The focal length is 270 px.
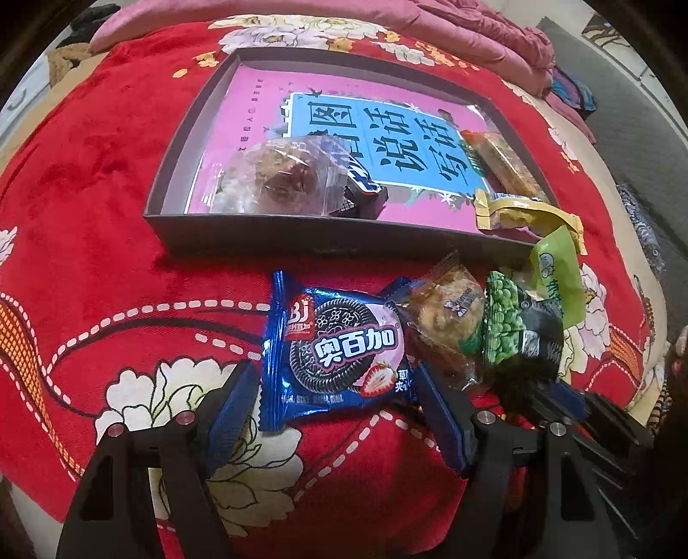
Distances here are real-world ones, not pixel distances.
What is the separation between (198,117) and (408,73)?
227 millimetres

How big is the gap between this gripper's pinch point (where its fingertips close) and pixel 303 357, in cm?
3.0

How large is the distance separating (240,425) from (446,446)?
74 mm

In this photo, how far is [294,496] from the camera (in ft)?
0.301

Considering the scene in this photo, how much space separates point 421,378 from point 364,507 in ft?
0.230

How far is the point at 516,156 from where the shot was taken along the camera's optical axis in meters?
0.187

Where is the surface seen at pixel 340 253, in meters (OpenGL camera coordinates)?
(0.001, 0.022, -0.136)

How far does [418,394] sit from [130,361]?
133mm

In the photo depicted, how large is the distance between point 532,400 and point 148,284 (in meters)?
0.209

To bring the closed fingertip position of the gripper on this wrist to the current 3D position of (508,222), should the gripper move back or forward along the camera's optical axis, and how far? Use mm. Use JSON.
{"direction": "forward", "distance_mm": 33}

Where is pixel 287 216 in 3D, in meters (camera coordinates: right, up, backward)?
(-0.022, 0.033, -0.106)

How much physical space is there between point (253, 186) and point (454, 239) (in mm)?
106

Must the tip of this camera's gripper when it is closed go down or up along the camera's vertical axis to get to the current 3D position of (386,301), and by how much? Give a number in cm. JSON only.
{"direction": "up", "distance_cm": 3.2}

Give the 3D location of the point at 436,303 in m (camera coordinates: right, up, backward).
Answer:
(0.046, -0.004, -0.119)

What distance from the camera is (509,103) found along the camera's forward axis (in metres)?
0.286

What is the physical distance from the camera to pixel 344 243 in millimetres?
129

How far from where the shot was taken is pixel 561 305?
0.146 metres

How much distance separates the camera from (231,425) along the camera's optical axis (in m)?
0.079

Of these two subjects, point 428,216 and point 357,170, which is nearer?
point 357,170

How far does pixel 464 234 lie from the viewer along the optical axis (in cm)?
12.5

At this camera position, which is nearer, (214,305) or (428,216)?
(214,305)

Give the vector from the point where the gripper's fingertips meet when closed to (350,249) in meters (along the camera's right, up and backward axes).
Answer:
(0.006, 0.058, -0.004)

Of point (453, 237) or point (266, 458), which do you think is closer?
point (266, 458)

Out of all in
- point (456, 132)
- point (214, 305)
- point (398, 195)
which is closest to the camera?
point (214, 305)

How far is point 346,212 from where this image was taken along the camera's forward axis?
0.437ft

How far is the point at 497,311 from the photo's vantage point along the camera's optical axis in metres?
0.108

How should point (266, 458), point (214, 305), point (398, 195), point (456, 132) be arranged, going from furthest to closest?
point (456, 132)
point (398, 195)
point (214, 305)
point (266, 458)
